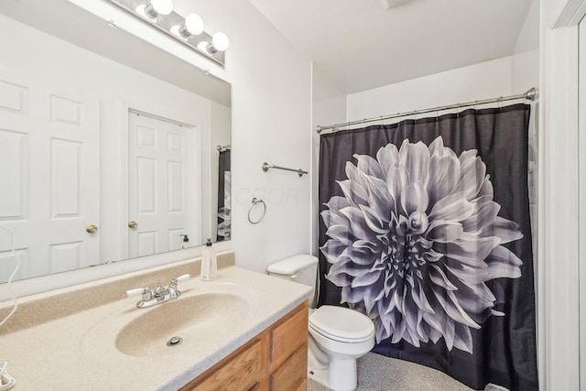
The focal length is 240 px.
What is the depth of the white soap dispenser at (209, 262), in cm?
112.7
